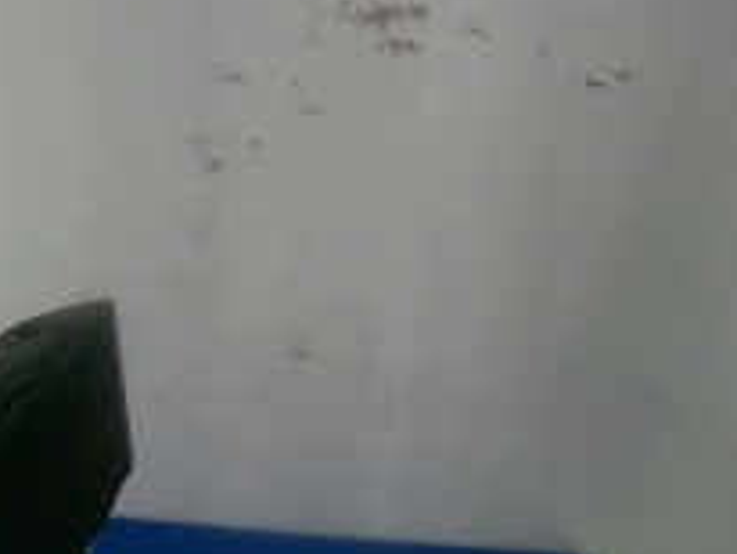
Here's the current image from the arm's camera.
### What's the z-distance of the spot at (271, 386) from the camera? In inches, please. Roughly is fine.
Close to 12 inches.

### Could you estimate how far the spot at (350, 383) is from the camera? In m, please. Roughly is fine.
Around 0.30 meters.

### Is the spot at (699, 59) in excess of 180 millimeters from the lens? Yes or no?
yes

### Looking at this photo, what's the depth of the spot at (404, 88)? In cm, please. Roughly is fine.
Somewhere near 27 centimeters.

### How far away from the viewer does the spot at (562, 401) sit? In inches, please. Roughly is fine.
Somewhere near 12 inches.

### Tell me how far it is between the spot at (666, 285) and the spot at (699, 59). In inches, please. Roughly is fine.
Around 3 inches.

